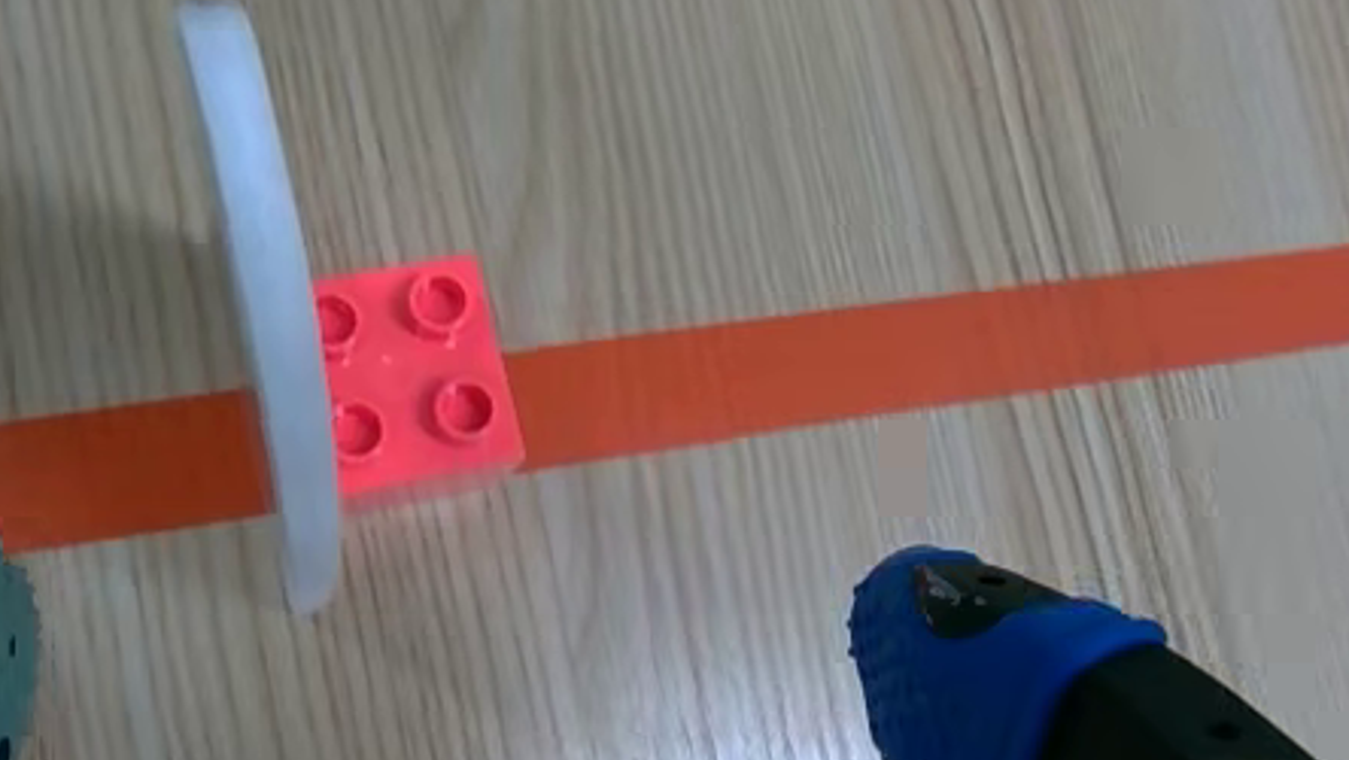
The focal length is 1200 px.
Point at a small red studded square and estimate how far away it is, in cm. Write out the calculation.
Pixel: (420, 384)
Opposite edges: (399, 269), (436, 491)
Size in the image = sqrt((436 - 399)^2 + (491 - 269)^2) = 225 px
Real size: about 3.3 cm
Depth = focal length * real size / size in the image = 1200 * 3.3 / 225 = 17.6 cm
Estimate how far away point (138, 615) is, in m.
0.180
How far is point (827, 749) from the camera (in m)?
0.202
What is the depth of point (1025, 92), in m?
0.229
